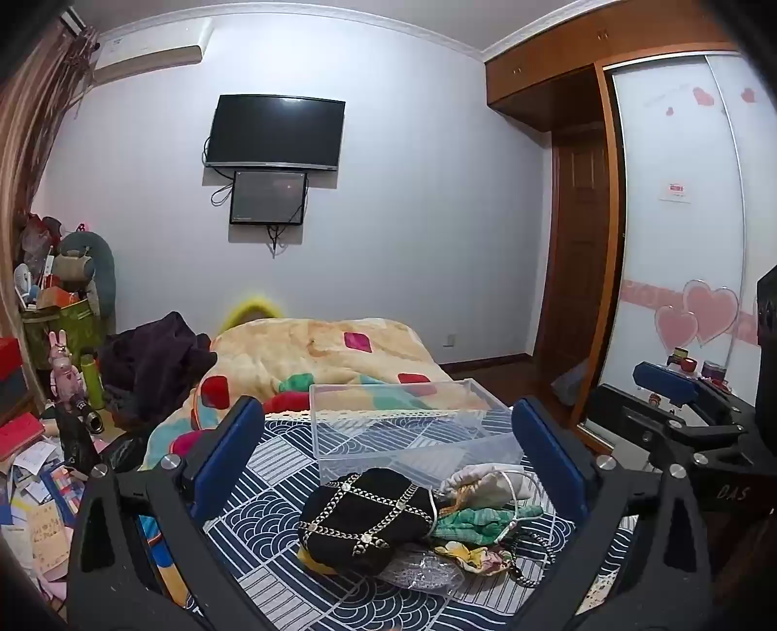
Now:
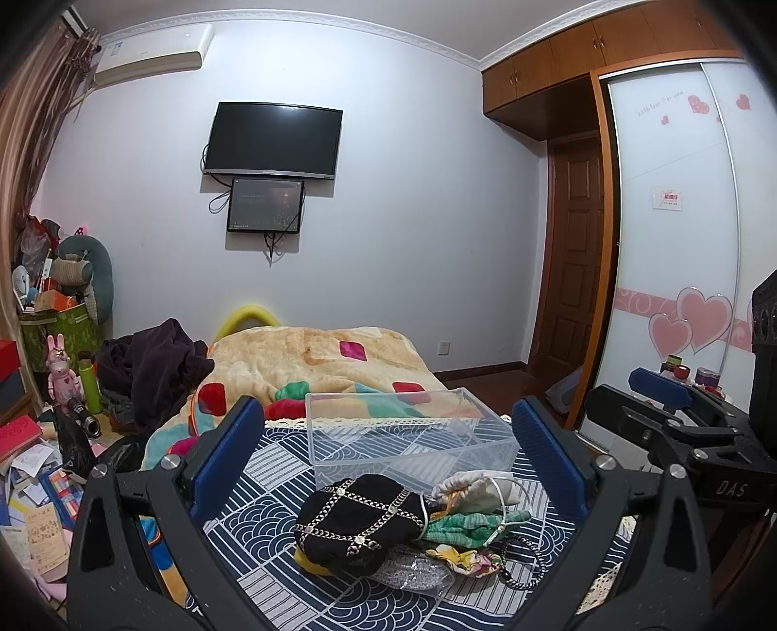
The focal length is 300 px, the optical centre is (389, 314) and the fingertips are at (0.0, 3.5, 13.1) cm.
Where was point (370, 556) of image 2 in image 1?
[377, 554]
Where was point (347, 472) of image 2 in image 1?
[353, 465]
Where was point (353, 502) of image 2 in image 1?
[359, 498]
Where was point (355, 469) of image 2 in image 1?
[360, 462]
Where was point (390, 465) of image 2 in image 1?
[397, 458]
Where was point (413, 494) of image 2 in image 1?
[422, 489]
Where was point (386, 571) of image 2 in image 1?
[393, 570]
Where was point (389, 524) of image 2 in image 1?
[397, 522]
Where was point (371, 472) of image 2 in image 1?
[377, 465]
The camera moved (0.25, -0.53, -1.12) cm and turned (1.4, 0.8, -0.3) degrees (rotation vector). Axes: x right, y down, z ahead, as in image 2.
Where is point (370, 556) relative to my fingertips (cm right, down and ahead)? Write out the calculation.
Same point in image 1: (377, 554)
Lens distortion: too large to triangulate
Estimated depth ≈ 15.9 cm
Right of the camera ≈ -1.3 cm
Down from the camera ≈ 17.0 cm
Offset = (right, down, depth) - fingertips = (-1.3, 17.0, 15.9) - (0.0, 3.5, 13.1) = (-1.3, 13.5, 2.8) cm
Between the fingers? no
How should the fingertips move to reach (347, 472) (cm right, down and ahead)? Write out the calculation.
Same point in image 1: (353, 465)
Lens distortion: too large to triangulate
Estimated depth ≈ 26.7 cm
Right of the camera ≈ -4.1 cm
Down from the camera ≈ 15.7 cm
Offset = (right, down, depth) - fingertips = (-4.1, 15.7, 26.7) - (0.0, 3.5, 13.1) = (-4.1, 12.2, 13.6) cm
Between the fingers? no
